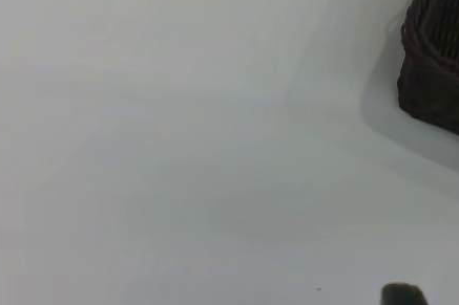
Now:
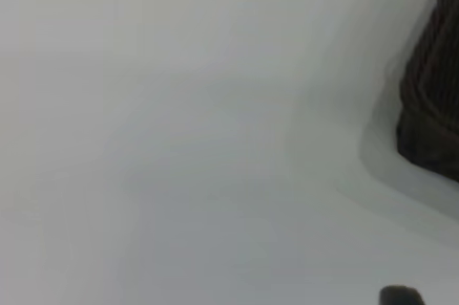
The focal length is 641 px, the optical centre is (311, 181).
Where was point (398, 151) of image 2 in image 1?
[399, 106]
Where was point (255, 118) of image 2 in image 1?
[257, 75]
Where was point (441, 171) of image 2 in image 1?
[444, 124]
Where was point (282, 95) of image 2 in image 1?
[283, 52]
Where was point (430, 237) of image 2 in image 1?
[433, 190]
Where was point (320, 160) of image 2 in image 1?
[323, 115]
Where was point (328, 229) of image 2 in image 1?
[331, 181]
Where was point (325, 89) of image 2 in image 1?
[326, 47]
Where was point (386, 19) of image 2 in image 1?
out of view
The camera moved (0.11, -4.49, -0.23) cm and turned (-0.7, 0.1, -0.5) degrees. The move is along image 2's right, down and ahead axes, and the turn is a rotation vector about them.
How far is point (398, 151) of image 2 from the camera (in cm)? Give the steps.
In image 1: (399, 106)
Lens distortion: small
With the camera's turn undone = (399, 106) rotated by (0.7, -0.1, 0.5) degrees = (399, 99)
Parallax in y = 99 - 151 = -52 px
Pixels from centre = 99 - 181 = -82 px
Depth = (focal length × move down - pixels from centre × move ahead) / parallax = (641 × (-4.49) - (-82) × (-0.23)) / (-52) = (-2878.09 - 18.86) / (-52) = -2896.95 / (-52) = 55.7 cm
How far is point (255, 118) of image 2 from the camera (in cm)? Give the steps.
In image 1: (257, 75)
Lens distortion: small
With the camera's turn undone = (257, 75) rotated by (0.7, -0.1, 0.5) degrees = (257, 66)
Parallax in y = 66 - 118 = -52 px
Pixels from centre = 66 - 181 = -115 px
Depth = (focal length × move down - pixels from centre × move ahead) / parallax = (641 × (-4.49) - (-115) × (-0.23)) / (-52) = (-2878.09 - 26.45) / (-52) = -2904.54 / (-52) = 55.9 cm
